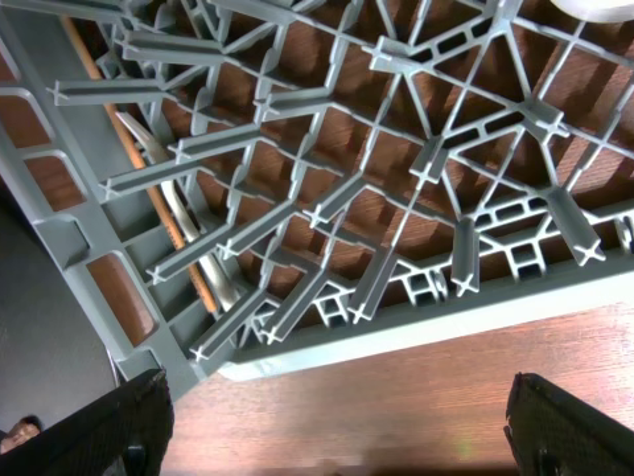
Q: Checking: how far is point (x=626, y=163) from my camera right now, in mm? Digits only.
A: 227
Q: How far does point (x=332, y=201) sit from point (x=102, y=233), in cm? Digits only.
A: 16.3
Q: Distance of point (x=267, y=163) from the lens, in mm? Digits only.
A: 300
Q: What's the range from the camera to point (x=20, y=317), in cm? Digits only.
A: 45.7
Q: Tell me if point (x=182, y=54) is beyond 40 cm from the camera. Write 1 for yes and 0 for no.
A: 0
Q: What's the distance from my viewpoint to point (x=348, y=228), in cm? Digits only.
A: 29.9
